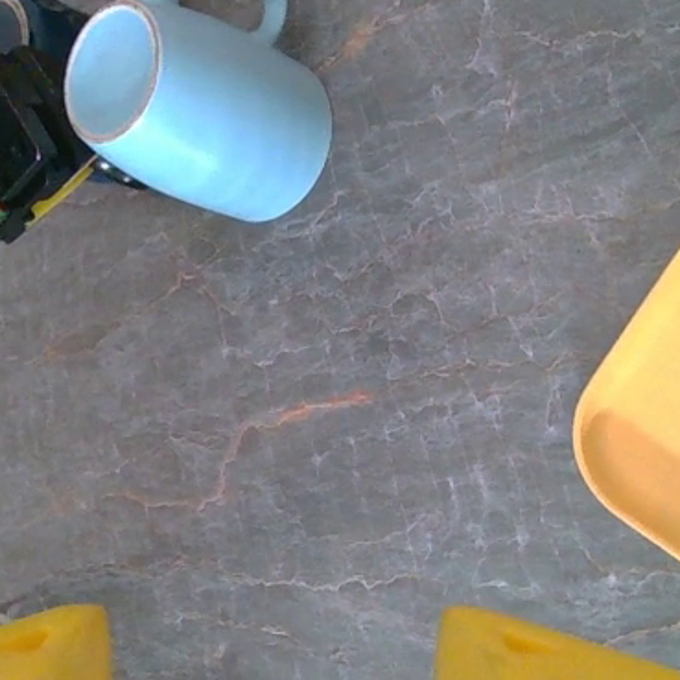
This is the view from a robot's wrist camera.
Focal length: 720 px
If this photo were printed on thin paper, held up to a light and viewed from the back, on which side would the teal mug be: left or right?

right

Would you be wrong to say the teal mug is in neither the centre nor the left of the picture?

yes

